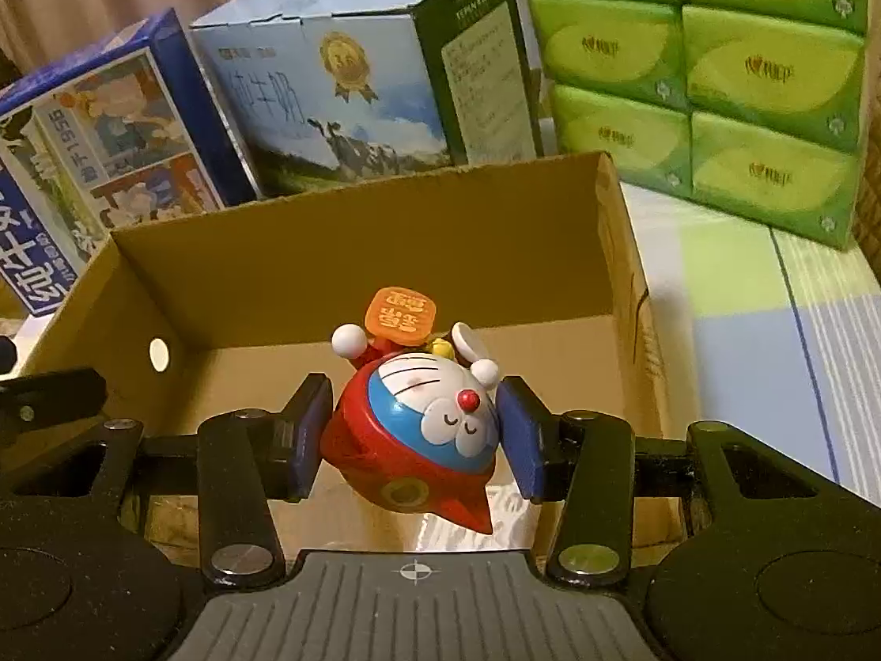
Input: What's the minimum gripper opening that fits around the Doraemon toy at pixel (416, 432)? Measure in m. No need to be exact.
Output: Best guess: 0.04 m.
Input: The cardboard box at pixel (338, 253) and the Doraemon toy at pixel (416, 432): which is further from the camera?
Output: Looks like the cardboard box.
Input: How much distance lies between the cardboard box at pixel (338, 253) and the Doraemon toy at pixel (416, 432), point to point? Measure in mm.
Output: Roughly 245 mm in a straight line.
